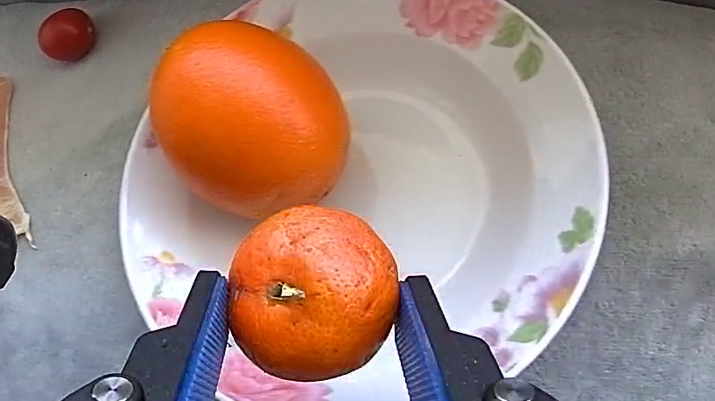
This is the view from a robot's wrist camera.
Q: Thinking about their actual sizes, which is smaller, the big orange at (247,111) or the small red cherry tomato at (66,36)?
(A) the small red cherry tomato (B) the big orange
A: A
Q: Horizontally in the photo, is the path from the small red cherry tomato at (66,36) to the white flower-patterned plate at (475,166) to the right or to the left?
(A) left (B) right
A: B
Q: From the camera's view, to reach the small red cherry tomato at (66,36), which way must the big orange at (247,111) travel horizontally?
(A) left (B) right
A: A
